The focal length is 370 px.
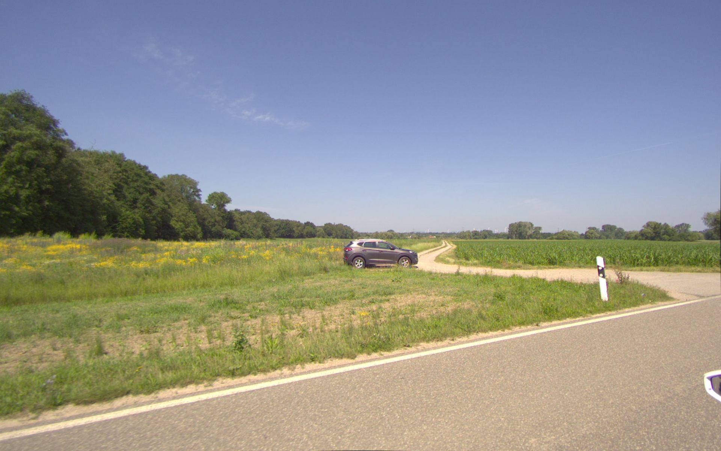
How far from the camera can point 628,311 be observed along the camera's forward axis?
7.07 meters

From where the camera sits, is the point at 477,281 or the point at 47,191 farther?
the point at 47,191

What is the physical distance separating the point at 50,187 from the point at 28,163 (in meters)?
5.87

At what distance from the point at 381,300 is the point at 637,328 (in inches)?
250

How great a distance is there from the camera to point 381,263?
19.7m

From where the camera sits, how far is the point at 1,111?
54715 millimetres

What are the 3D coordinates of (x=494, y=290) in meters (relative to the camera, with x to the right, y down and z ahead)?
(3.92, 1.77, 11.02)

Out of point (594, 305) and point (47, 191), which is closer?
point (594, 305)

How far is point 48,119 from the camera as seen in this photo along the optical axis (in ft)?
200

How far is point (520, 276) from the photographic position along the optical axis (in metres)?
14.3

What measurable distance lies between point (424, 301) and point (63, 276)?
12931 millimetres

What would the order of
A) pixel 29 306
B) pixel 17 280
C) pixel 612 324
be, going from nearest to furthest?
pixel 612 324 < pixel 29 306 < pixel 17 280

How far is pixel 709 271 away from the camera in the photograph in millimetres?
15076

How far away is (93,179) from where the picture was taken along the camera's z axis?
7602 centimetres

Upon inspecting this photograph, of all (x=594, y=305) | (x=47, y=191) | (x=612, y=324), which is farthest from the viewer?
(x=47, y=191)

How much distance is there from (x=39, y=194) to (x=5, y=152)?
11.9 metres

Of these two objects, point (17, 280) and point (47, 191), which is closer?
point (17, 280)

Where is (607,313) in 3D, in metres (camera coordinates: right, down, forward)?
(4.50, 1.50, 6.83)

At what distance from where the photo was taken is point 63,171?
6571 cm

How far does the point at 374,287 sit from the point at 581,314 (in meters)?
7.28

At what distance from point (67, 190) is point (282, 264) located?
235ft

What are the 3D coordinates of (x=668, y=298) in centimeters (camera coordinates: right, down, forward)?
(693, 154, 840)

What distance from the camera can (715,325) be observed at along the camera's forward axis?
19.9 feet
